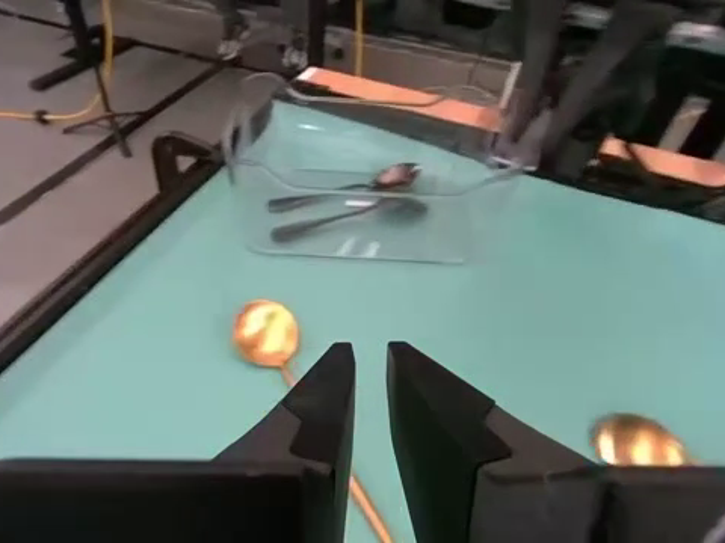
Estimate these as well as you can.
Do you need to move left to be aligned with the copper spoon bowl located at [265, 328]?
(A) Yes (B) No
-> A
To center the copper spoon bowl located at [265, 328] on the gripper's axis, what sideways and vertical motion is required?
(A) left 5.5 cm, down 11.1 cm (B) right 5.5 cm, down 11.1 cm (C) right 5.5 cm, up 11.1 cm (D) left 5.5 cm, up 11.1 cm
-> A
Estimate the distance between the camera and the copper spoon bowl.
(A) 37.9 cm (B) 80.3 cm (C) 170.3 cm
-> A
